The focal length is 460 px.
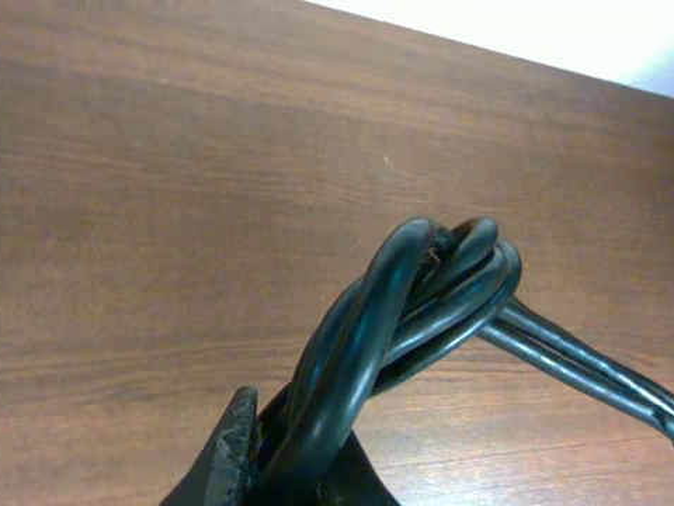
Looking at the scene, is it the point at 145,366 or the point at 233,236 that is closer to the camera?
the point at 145,366

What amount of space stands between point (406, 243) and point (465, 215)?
1.458 ft

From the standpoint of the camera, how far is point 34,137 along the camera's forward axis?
340mm

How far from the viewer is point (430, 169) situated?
0.51 m

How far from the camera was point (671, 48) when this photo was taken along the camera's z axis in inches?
26.79

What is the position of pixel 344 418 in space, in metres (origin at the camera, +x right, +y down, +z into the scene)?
(0.001, 0.026, 0.072)

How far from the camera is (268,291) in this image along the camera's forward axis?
0.39 meters

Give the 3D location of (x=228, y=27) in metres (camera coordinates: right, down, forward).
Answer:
(-0.112, -0.231, 0.456)

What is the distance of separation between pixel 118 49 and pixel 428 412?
1.418 ft

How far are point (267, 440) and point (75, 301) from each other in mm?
299

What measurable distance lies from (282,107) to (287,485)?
429 millimetres

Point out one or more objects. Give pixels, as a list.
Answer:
- cables (407, 316)

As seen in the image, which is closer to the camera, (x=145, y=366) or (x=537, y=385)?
(x=145, y=366)

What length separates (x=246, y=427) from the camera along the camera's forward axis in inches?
2.88

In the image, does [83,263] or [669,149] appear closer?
[83,263]

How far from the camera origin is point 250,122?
43.3 cm

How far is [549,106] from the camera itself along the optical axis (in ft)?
2.13

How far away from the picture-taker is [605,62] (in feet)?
2.27
